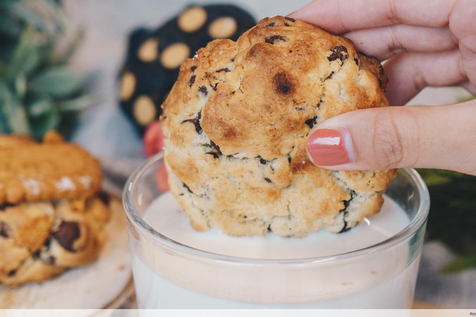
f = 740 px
Seen from the camera, of pixel (99, 243) and the glass of milk located at (275, 257) the further one is pixel (99, 243).
Along the camera's viewing axis, the glass rim located at (251, 261) is nineteen centimetres out.
The distance from the camera to pixel (70, 154) is thirty-one centimetres.
Pixel (252, 236) is at a depth of twenty-two centimetres.
Pixel (325, 242) is at a depth of twenty-two centimetres.
